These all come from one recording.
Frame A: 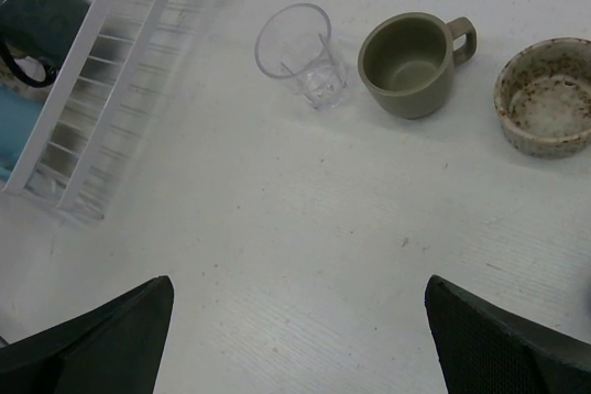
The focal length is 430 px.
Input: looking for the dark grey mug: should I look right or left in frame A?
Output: Left
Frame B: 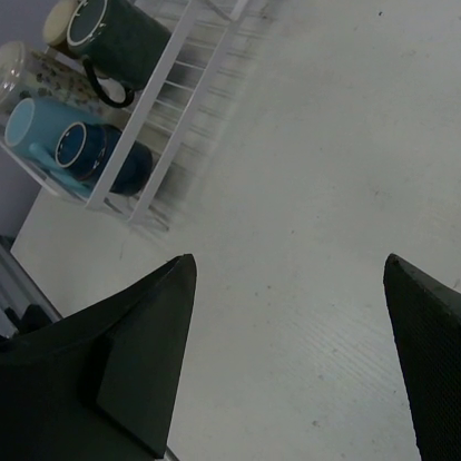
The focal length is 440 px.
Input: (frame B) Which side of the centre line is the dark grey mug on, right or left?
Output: Left
